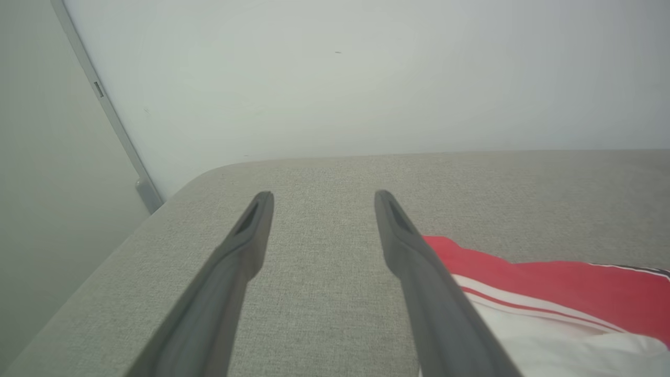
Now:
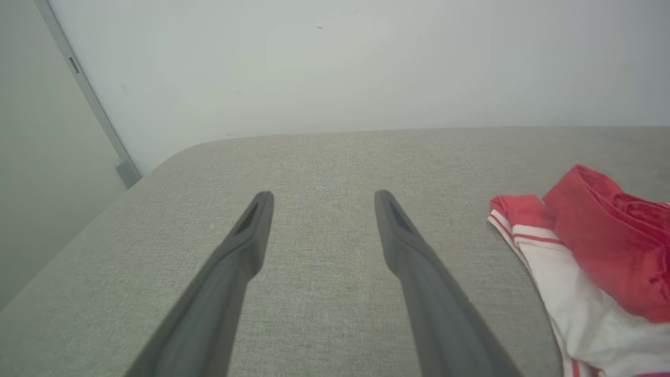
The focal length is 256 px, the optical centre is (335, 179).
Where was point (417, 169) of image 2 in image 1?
[445, 201]
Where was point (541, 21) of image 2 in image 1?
[565, 42]
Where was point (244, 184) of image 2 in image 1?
hidden
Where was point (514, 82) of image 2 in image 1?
[538, 102]
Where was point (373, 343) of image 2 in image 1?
out of view
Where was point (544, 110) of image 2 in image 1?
[569, 130]
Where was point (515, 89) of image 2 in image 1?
[538, 110]
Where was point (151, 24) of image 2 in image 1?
[174, 51]
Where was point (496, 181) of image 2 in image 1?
[530, 216]
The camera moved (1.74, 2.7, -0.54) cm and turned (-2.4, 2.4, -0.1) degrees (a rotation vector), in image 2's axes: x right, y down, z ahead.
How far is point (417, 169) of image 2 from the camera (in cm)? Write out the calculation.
Match in image 1: (445, 201)
Lens distortion: small
With the camera's turn undone = (445, 201) rotated by (2.4, -2.4, 0.1) degrees = (432, 190)
Shift in y = 190 − 169 = 21 px
Pixels from centre = 190 − 179 = 11 px
Depth = (focal length × move down − pixels from centre × move ahead) / shift = (256 × 2.7 − 11 × (-0.54)) / 21 = (691.2 − (-5.94)) / 21 = 697.14 / 21 = 33.2 cm
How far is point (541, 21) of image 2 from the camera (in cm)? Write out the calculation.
Match in image 1: (565, 42)
Lens distortion: too large to triangulate
Depth ≈ 48.3 cm
